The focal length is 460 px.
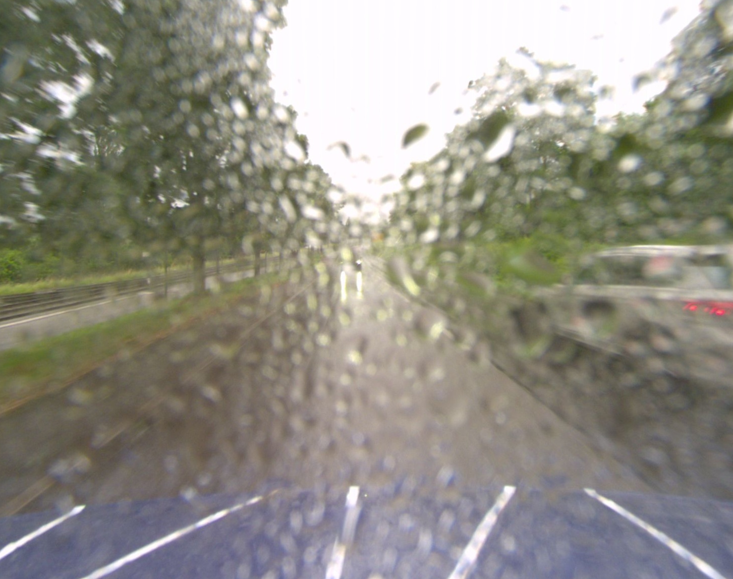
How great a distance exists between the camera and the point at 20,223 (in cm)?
881

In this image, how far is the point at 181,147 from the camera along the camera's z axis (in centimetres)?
969

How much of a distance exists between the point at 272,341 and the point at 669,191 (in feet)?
62.5

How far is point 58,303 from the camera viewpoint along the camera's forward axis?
88.9 ft

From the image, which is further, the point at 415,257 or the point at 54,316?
the point at 415,257

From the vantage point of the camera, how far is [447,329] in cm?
993

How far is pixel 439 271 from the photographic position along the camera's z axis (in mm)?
28650

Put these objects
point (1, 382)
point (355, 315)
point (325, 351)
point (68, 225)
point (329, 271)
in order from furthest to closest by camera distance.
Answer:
point (329, 271) → point (355, 315) → point (68, 225) → point (325, 351) → point (1, 382)

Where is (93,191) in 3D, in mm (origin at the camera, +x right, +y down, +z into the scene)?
(-6290, -2242, 10253)

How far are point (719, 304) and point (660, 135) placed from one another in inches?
830

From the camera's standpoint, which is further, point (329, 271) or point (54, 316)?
point (329, 271)

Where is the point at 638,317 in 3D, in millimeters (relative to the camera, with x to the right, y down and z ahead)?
(2744, 272, 4745)

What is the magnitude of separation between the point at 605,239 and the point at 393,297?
1368 centimetres

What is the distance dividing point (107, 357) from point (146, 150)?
8780mm

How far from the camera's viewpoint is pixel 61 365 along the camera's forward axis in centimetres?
611

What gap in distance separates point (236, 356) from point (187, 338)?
5.74 ft

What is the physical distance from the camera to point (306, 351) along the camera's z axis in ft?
26.1

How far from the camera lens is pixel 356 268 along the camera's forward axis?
39.9 meters

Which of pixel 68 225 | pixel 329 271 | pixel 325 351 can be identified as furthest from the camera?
pixel 329 271

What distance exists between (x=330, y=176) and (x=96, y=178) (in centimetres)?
5419

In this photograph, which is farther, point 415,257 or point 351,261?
point 415,257

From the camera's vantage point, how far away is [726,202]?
59.4 ft

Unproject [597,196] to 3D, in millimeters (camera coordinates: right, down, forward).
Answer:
(12034, -4901, 24043)
